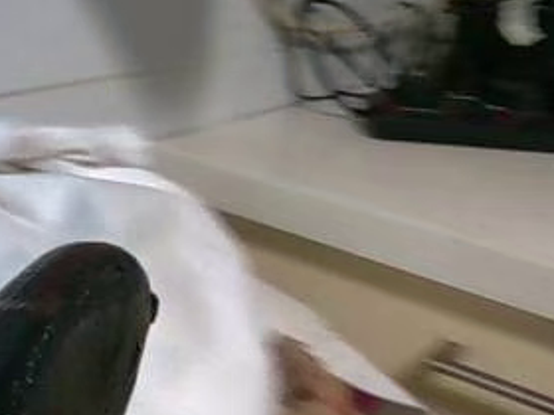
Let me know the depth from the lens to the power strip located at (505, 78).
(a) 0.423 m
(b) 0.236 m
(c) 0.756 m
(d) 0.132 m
(c) 0.756 m

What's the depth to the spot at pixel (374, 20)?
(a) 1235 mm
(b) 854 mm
(b) 854 mm

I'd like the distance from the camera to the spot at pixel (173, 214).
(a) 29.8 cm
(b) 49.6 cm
(a) 29.8 cm

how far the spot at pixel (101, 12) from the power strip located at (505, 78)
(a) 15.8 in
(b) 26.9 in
(a) 15.8 in

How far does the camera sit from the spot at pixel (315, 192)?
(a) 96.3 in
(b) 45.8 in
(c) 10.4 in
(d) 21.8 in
(d) 21.8 in

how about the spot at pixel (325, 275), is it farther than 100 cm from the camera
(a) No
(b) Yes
(a) No

